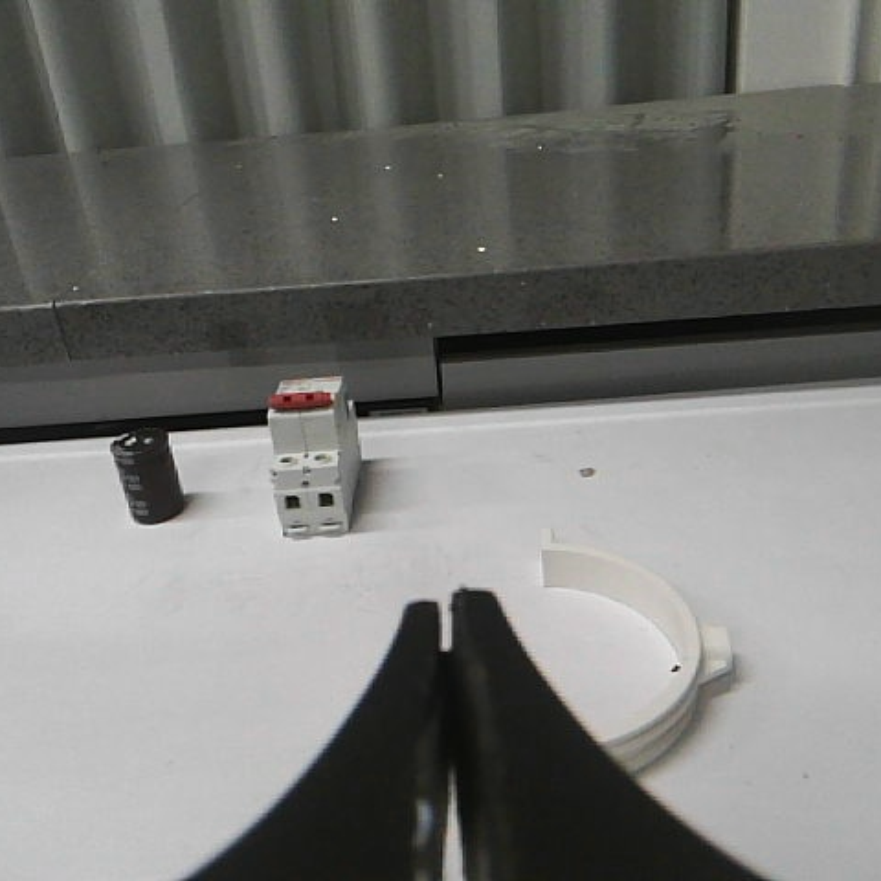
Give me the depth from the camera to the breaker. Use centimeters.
46

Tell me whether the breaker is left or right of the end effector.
left

